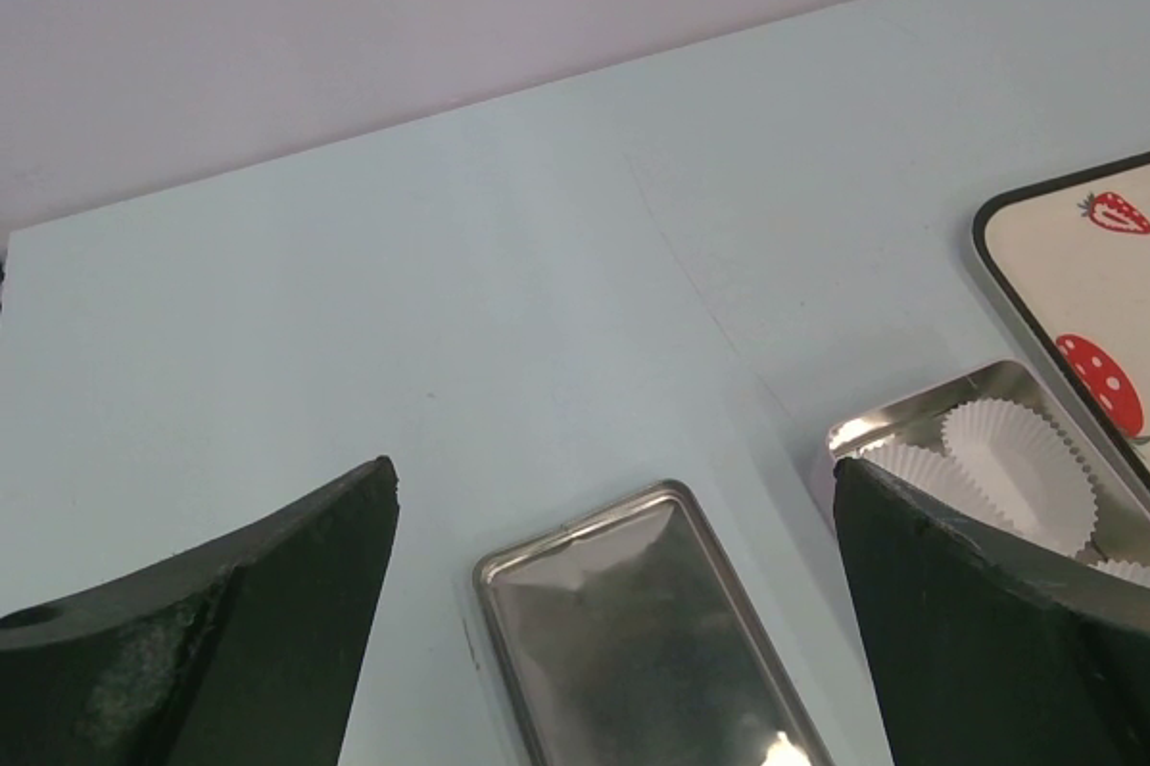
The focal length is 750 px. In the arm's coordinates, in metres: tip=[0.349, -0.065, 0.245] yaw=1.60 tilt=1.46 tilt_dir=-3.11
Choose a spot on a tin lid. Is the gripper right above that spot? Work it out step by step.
Tin lid: pixel (1102, 256)
Spot straight below the gripper: (653, 702)
Gap right in the image ≈ 0.284 m
Gap up in the image ≈ 0.248 m
Image right, in the arm's axes = (cos(yaw), sin(yaw)) = (cos(1.60), sin(1.60)) = (-0.029, 1.000)
Image up, in the arm's axes = (-sin(yaw), cos(yaw)) = (-1.000, -0.029)
Move = gap right · image right + gap up · image up = 0.284 · (-0.029, 1.000) + 0.248 · (-1.000, -0.029) = (-0.256, 0.277) m
Target = tip + move = (0.349, -0.065) + (-0.256, 0.277) = (0.093, 0.212) m
Length of the move = √((-0.256)² + 0.277²) = 0.377 m
Lined up (within 0.02 m)? 0.377 ≥ 0.02, so no
